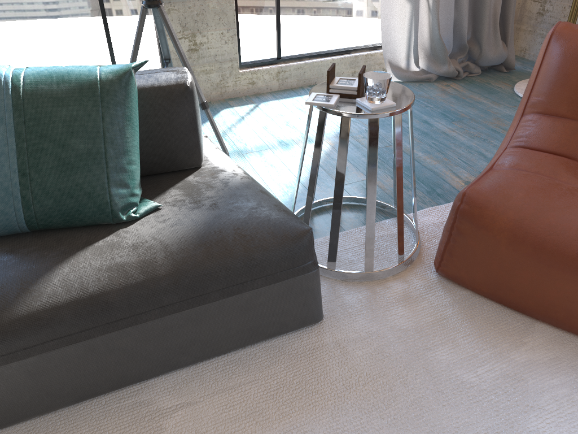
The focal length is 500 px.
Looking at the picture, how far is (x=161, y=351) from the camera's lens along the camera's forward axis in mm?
1428

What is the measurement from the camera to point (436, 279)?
1823 mm

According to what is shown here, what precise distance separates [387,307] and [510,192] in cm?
55

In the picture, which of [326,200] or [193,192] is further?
[326,200]

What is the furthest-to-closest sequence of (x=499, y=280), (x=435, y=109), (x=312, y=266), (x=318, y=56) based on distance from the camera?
(x=318, y=56) → (x=435, y=109) → (x=499, y=280) → (x=312, y=266)

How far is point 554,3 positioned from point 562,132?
2.45 metres

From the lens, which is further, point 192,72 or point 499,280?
point 192,72

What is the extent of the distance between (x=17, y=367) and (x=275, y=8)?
2.74m

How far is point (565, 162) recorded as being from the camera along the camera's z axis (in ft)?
5.89

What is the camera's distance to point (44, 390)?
4.37ft

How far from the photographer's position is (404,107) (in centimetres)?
161

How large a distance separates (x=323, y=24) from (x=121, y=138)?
2.43 m

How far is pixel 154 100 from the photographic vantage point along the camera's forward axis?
1628 mm

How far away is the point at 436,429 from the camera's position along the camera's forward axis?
132 centimetres

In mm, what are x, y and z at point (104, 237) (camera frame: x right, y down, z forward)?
(-517, 58, 1404)

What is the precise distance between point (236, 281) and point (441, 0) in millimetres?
2834

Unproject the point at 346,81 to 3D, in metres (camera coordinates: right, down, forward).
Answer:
(0.20, -0.47, 1.73)

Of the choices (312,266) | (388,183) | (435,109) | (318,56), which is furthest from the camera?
(318,56)

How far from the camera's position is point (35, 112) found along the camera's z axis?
136 cm

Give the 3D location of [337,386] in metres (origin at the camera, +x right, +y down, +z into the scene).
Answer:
(0.14, 0.49, 1.44)

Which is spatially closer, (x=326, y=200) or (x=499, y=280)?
(x=499, y=280)

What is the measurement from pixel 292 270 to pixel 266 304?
0.42ft

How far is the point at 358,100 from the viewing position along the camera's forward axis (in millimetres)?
1634
